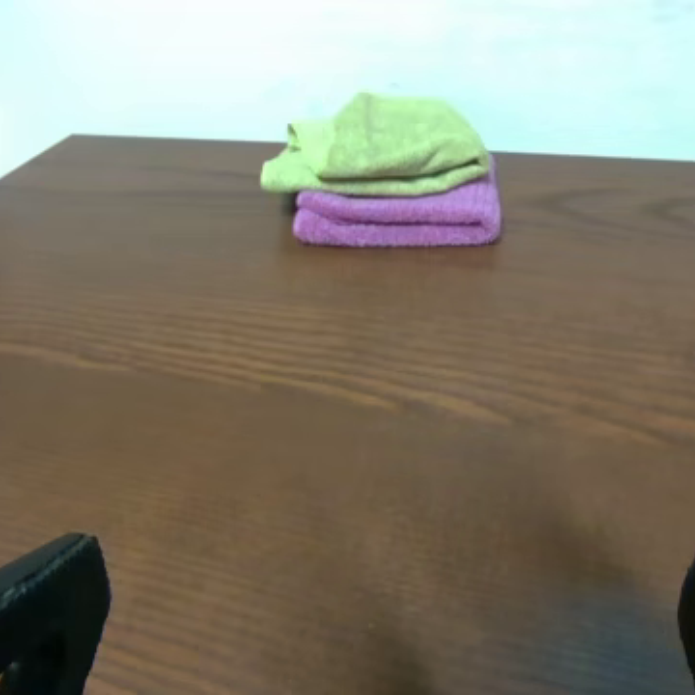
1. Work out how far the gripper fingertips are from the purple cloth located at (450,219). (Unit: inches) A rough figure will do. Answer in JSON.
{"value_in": 15}
